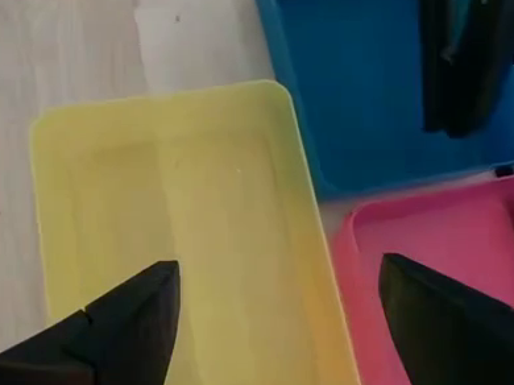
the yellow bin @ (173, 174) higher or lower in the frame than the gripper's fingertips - higher
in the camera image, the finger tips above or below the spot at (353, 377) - above
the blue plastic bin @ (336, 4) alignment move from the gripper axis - right 8.7 centimetres; up 8.8 centimetres
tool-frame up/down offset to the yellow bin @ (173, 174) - down 5.2 centimetres
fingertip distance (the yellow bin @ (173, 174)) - 26.2 centimetres
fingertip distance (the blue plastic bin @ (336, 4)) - 38.7 centimetres
